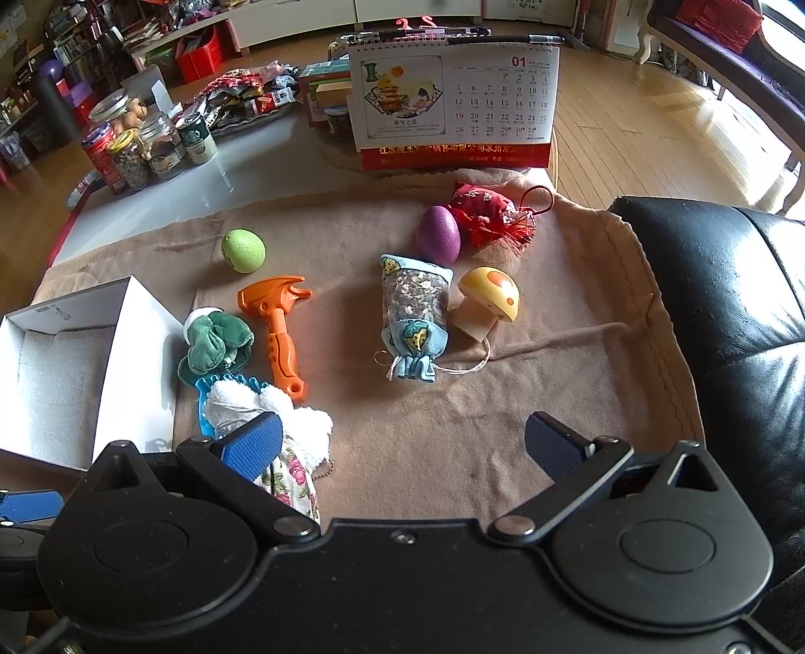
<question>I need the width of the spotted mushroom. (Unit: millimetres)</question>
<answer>49</answer>
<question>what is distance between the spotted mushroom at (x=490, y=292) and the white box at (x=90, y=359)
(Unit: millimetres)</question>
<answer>416</answer>
